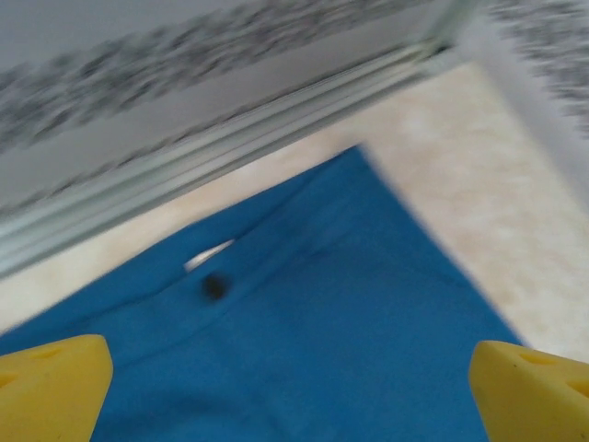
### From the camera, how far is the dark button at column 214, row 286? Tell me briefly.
That's 27.8 centimeters.

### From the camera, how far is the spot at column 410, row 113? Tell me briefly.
That's 40.3 centimeters.

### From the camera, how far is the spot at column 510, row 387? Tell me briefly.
That's 7.9 centimeters.

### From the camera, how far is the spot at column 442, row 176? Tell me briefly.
That's 38.7 centimeters.

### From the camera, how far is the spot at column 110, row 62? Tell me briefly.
That's 22.7 centimeters.

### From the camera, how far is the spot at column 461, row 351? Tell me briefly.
That's 32.3 centimeters.

